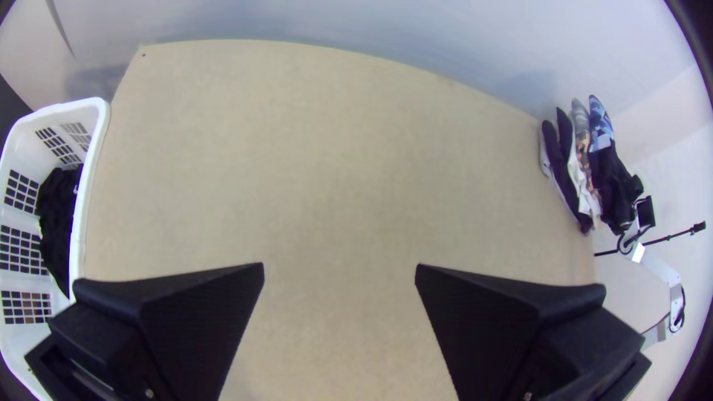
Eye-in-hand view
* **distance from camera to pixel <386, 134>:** 14 inches
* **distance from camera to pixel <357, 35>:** 18 inches
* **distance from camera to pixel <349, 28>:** 18 inches
